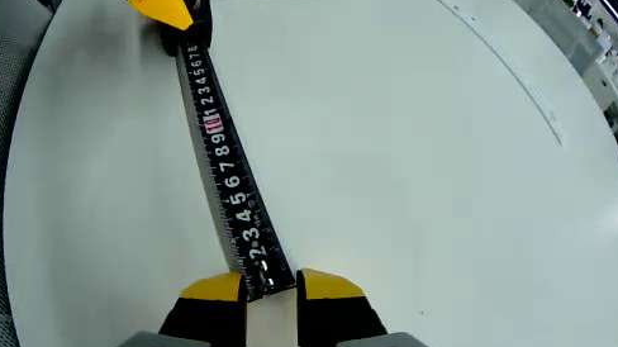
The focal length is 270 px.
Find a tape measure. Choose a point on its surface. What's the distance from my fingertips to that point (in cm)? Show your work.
Where the fingertips would meet: at (281, 268), depth ≈ 12.5 cm
Tape measure: at (239, 213), depth ≈ 12.7 cm
Ahead = object depth − fingertip depth = 12.7 − 12.5 = 0.2 cm
Right of the fingertips ≈ -2.0 cm
Down from the fingertips ≈ -2.9 cm
Distance = √(ahead² + right² + down²) = √(0.2² + (-2.0)² + (-2.9)²) = 3.5 cm
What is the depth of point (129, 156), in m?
0.153
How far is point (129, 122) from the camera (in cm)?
16.6
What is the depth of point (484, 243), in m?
0.135
